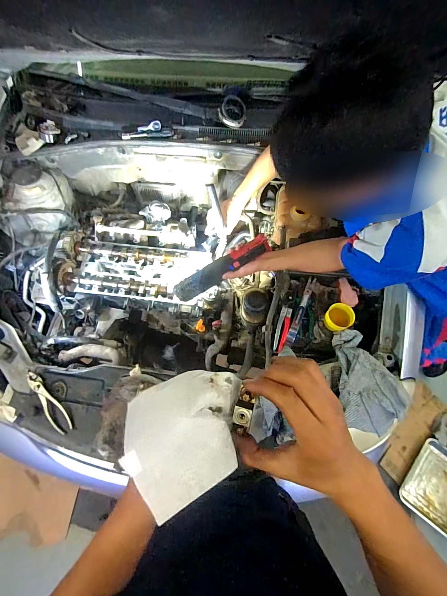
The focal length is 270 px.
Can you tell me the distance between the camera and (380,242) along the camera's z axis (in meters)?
0.550

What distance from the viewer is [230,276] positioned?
750mm

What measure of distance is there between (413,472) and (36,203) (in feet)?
6.414

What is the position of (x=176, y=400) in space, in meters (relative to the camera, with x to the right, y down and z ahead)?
(-0.046, 0.100, 0.267)

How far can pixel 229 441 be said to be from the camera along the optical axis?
0.862 feet

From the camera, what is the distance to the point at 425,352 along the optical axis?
1.004 meters

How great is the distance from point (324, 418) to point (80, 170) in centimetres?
115.6

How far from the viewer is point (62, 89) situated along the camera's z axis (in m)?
0.935

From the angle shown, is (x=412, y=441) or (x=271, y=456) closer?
(x=271, y=456)

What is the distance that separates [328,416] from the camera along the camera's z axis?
0.839ft

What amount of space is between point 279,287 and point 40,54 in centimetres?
90.2

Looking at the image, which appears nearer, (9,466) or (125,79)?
(125,79)

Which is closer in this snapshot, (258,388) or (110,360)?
(258,388)

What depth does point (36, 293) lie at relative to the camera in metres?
1.033

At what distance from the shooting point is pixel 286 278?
2.628 ft

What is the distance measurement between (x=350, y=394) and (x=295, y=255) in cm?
38.4

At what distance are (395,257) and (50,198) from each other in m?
1.064

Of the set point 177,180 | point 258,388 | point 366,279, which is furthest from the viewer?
point 177,180

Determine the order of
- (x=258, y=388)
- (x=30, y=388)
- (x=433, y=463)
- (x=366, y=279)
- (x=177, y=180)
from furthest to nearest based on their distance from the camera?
(x=433, y=463) > (x=177, y=180) > (x=30, y=388) > (x=366, y=279) > (x=258, y=388)

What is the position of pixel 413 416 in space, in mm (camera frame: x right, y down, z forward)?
(952, 592, 1364)

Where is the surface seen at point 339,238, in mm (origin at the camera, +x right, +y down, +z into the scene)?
(315, -161, 741)

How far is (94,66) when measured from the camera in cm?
100.8

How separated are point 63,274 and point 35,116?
539 mm
